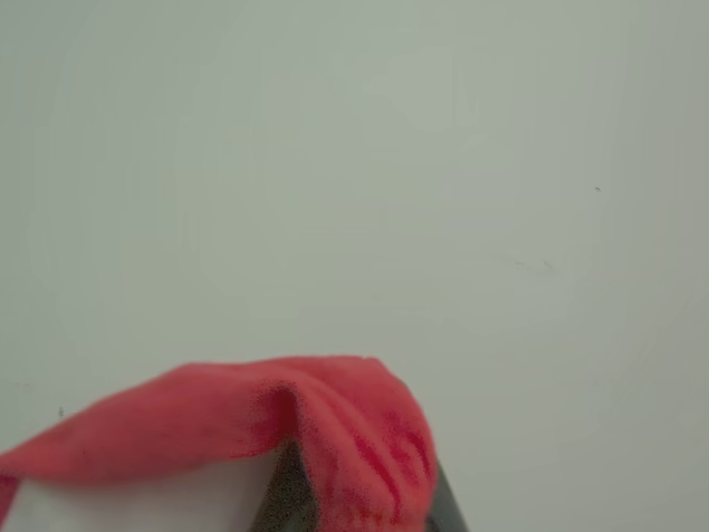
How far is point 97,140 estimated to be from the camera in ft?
1.57

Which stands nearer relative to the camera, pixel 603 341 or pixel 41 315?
pixel 41 315

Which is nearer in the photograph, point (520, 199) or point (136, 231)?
point (136, 231)

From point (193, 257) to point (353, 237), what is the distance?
14.5 cm

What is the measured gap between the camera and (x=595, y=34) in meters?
0.59

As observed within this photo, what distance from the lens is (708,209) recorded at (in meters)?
0.61

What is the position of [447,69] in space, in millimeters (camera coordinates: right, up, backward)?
(88, 186, -553)

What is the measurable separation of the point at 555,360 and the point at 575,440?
0.303 ft

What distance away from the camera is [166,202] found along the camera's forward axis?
1.596 feet

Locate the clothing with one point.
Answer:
(193, 437)

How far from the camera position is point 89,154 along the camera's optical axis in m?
0.48

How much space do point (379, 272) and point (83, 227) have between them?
25.9 cm

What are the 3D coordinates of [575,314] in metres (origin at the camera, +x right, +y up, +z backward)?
(0.232, -0.050, -0.565)

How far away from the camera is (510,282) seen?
55.2 cm

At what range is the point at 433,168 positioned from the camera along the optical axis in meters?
0.54

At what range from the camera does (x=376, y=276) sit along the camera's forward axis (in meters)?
0.52

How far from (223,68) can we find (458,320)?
31.2cm

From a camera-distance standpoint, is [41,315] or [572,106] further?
[572,106]
